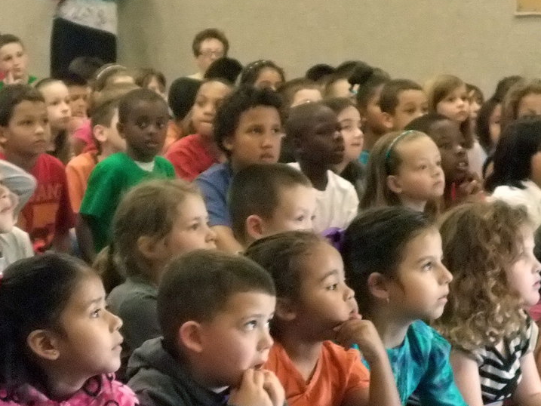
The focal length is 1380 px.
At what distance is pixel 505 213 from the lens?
11.0ft

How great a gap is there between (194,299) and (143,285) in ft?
1.91

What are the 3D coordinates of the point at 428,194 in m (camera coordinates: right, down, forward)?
(0.51, -0.03, 4.41)

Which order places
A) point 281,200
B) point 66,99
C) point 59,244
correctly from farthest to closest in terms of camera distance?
1. point 66,99
2. point 59,244
3. point 281,200

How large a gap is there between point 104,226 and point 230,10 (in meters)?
5.18

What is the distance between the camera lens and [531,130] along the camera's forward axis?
202 inches

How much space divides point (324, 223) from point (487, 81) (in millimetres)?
4639

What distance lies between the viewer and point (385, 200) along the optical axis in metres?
4.49

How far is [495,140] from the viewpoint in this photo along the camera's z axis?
647cm

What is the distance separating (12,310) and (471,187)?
2.77m

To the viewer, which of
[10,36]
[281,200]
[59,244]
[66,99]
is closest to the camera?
[281,200]

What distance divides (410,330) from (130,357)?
68 centimetres

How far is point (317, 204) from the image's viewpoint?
14.9 feet

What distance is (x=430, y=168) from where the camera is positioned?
4404mm

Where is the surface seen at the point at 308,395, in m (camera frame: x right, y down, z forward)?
(0.08, 0.40, 2.82)

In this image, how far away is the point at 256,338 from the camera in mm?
2550

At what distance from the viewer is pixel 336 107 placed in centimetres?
496

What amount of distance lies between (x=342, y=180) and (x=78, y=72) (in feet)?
14.0

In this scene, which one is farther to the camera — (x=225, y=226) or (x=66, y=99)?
(x=66, y=99)

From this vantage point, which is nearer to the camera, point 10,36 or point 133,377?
point 133,377

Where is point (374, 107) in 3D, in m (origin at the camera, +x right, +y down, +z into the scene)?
(0.46, -0.42, 6.14)

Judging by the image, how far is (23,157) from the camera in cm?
475

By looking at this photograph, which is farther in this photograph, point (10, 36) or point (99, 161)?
point (10, 36)
